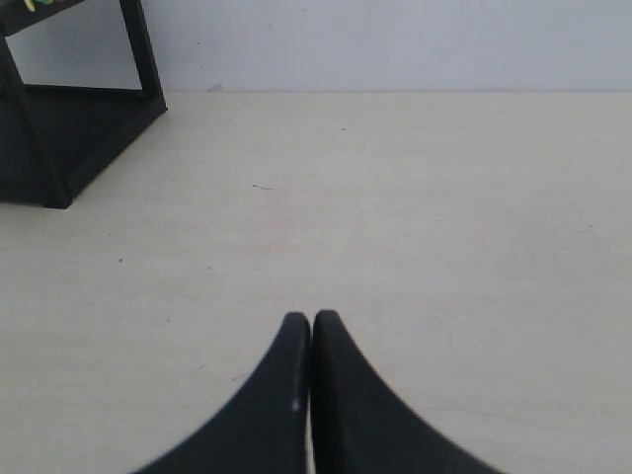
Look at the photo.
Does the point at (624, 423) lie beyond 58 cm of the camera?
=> no
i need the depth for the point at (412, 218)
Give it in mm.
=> Somewhere near 434 mm.
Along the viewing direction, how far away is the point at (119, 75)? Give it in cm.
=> 70.1 cm.
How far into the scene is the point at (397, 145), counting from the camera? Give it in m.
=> 0.545 m from the camera.
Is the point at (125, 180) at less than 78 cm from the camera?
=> yes
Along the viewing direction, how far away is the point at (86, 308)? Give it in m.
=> I'd estimate 0.363 m.
